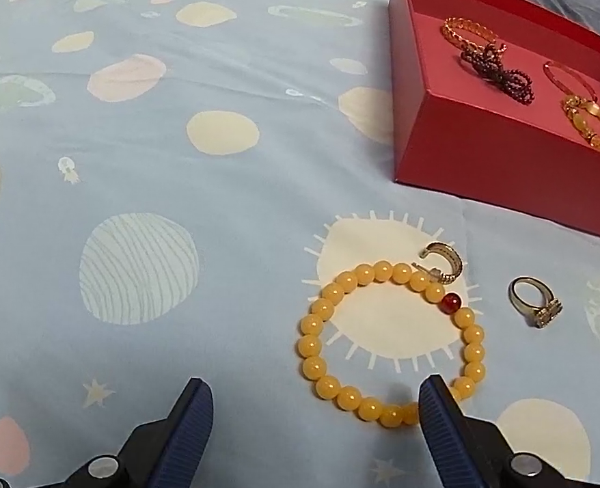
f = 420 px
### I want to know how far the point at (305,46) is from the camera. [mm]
257 mm.

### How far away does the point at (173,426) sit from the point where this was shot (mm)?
89 mm.

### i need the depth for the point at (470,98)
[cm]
24.5 cm.

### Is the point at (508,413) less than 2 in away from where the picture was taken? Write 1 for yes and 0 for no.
0

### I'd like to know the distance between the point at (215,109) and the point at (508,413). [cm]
19.0 cm.

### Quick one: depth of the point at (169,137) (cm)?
18.8 cm.

